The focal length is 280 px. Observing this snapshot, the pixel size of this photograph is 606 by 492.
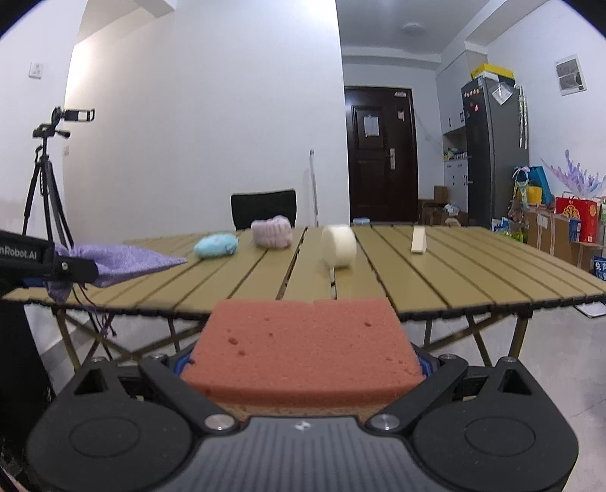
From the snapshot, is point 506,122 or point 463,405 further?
point 506,122

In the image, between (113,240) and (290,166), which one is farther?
(113,240)

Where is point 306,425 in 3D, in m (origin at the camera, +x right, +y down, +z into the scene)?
(0.000, 0.033, 0.055)

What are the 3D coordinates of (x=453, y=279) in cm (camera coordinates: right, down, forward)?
(19.3, 0.7, 32.9)

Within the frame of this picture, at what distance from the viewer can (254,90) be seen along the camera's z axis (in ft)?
5.535

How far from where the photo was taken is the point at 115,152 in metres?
1.860

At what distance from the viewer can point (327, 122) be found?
1.730 meters

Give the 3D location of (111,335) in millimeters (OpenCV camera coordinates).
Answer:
(-979, 314, 1163)

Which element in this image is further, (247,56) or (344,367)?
(247,56)

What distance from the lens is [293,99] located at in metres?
1.697

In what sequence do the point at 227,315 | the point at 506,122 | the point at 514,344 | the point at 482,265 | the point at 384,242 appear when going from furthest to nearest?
1. the point at 506,122
2. the point at 384,242
3. the point at 482,265
4. the point at 514,344
5. the point at 227,315

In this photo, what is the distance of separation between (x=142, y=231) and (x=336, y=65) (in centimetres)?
199.6

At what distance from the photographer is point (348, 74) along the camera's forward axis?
11.453 ft

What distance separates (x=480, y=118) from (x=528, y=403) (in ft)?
10.131

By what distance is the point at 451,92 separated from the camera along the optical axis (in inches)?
115.81

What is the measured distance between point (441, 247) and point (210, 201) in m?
1.811

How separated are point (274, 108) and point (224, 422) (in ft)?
6.763

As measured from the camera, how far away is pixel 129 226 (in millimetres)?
2051

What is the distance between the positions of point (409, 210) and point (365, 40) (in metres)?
2.722

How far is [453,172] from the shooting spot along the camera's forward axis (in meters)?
3.428

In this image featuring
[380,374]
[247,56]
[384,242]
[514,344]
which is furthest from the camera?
[247,56]

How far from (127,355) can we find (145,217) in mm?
2020

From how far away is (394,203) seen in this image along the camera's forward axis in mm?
4006
